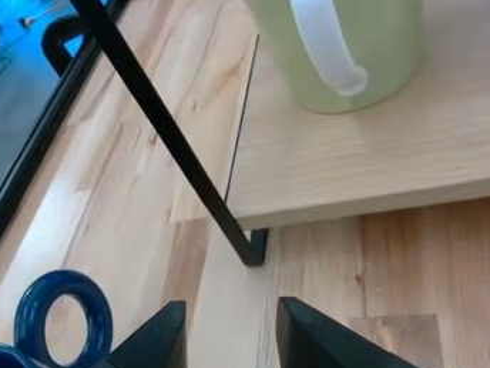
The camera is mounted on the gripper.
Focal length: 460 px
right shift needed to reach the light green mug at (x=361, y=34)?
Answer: Yep.
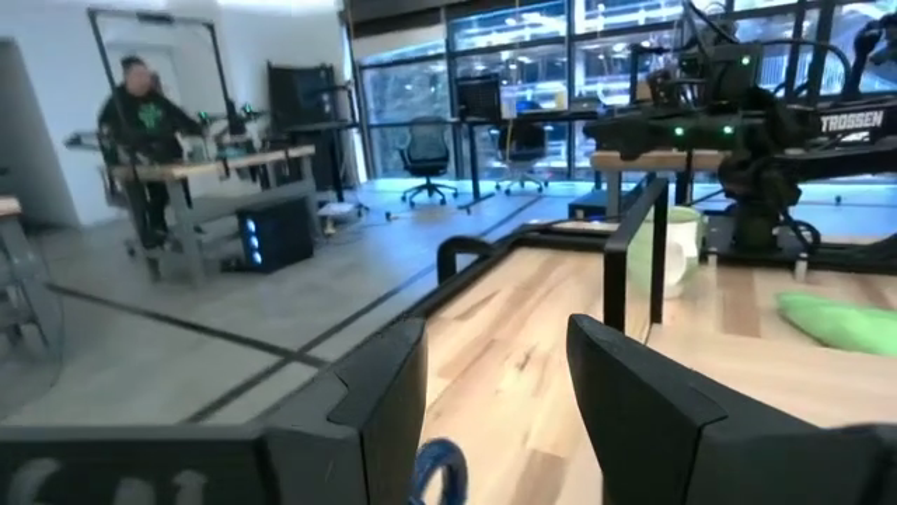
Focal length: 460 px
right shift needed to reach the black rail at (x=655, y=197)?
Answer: Yep.
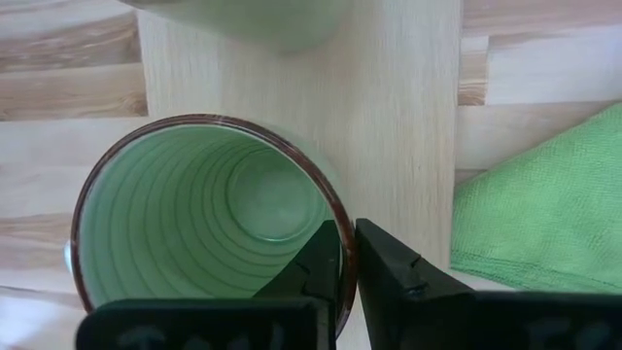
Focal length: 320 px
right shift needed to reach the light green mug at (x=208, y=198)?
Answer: Nope.
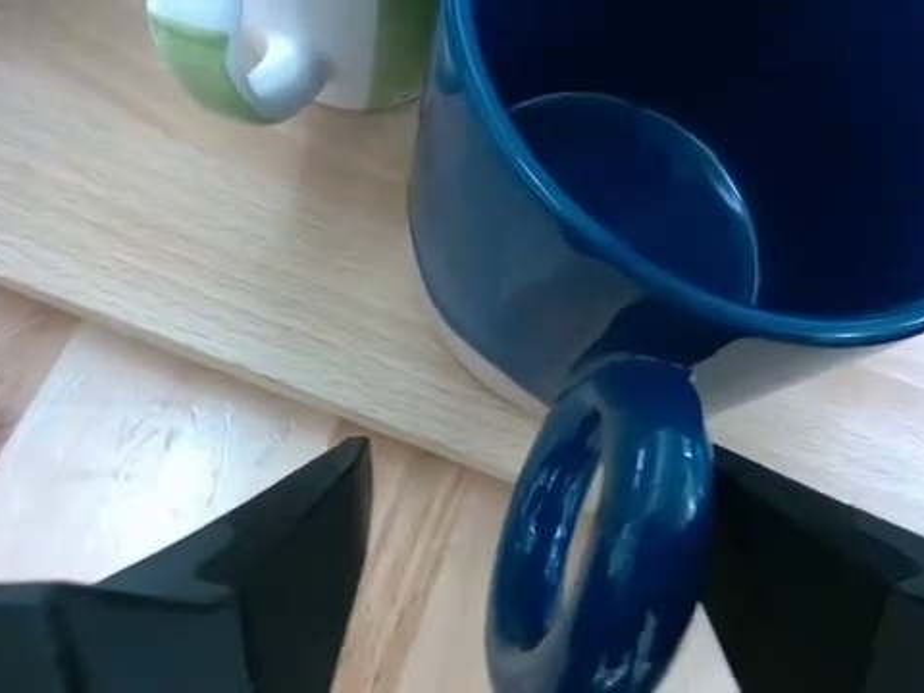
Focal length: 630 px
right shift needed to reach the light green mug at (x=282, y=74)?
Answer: Nope.
